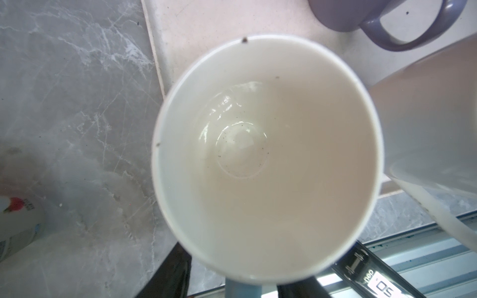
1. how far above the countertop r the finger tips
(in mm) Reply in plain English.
To bring its tips level with the countertop, the hand must descend 73 mm.
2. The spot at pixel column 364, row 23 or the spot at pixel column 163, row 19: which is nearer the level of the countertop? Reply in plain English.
The one that's lower is the spot at pixel column 163, row 19.
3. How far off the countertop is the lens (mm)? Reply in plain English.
The camera is 166 mm above the countertop.
